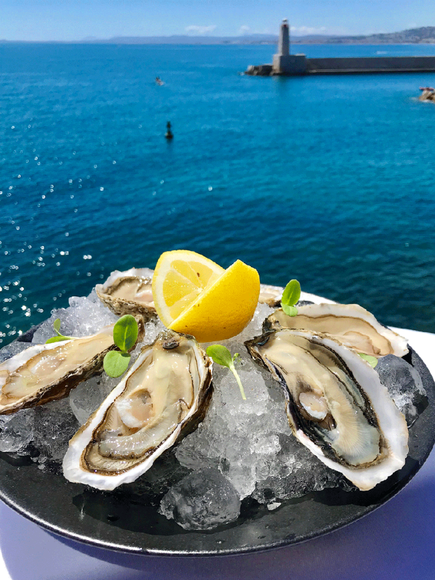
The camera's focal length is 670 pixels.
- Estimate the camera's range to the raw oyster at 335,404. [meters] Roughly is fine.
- 0.37 meters
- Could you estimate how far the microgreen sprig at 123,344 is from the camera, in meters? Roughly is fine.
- 0.38 meters
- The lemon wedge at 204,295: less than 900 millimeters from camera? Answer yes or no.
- yes
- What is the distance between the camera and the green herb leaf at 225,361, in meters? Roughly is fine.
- 0.37 meters
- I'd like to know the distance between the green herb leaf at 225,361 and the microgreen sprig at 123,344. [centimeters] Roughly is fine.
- 6 centimeters
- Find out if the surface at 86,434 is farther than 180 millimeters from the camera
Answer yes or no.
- yes
